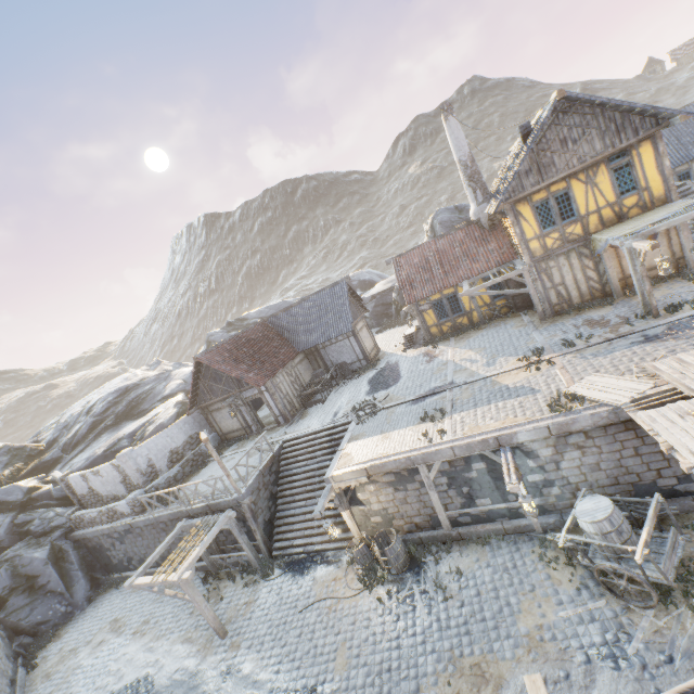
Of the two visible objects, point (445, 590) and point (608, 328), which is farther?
point (608, 328)

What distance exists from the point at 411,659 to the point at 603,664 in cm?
445

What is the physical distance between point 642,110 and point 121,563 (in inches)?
1278

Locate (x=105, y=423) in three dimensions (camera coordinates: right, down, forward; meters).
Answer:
(-20.87, 6.61, 30.02)

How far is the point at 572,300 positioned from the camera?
54.2 ft

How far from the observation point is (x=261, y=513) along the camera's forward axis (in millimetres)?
15789

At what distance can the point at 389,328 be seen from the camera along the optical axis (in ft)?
104

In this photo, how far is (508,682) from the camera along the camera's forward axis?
25.9 ft

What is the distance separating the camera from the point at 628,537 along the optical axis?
825cm

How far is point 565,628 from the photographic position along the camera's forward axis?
831 centimetres

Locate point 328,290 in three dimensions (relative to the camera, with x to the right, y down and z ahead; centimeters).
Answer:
(-133, -399, 2433)

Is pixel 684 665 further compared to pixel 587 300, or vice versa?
pixel 587 300

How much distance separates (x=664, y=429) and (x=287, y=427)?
54.2ft

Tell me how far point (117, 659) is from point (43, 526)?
1075 centimetres

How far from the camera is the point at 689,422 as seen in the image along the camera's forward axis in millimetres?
7672

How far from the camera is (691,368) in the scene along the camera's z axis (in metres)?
9.10

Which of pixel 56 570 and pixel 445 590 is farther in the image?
pixel 56 570

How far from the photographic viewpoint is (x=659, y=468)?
951 cm

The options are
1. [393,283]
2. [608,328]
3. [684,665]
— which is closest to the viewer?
[684,665]

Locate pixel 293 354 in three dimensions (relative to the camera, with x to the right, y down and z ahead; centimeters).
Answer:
(-363, 48, 2344)

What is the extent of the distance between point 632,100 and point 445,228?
7841 centimetres

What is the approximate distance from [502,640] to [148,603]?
16.5m

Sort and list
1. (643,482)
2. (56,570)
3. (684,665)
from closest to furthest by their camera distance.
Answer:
(684,665) < (643,482) < (56,570)
